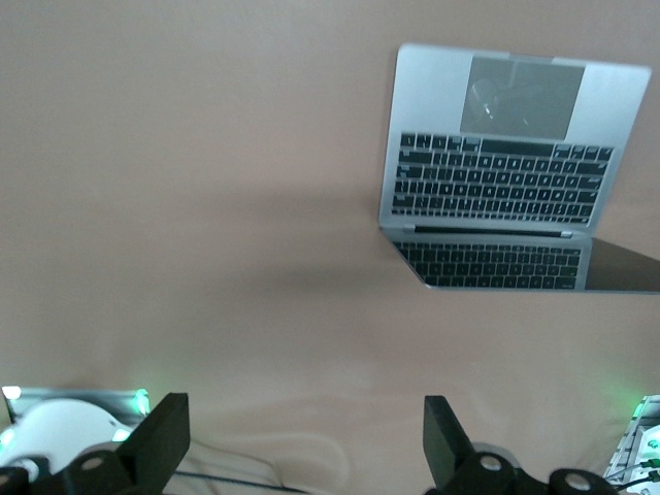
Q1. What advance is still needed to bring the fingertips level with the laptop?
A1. approximately 33.1 cm

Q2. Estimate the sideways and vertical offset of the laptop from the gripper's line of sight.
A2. right: 22.0 cm, up: 16.4 cm

